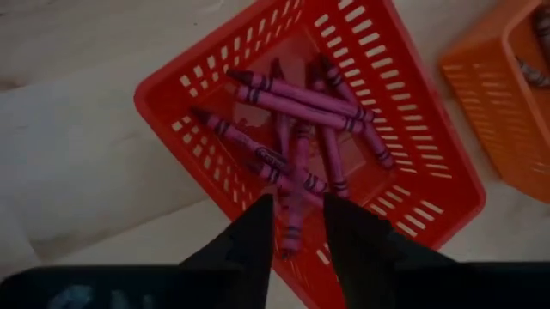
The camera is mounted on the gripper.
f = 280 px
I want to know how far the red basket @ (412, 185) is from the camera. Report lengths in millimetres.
186 mm

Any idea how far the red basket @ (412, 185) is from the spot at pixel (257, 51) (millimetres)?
133 mm

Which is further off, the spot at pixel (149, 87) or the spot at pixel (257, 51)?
the spot at pixel (257, 51)

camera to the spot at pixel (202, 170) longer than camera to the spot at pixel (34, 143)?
no

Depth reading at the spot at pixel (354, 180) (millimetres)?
194 mm

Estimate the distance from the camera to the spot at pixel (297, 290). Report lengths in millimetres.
141 mm

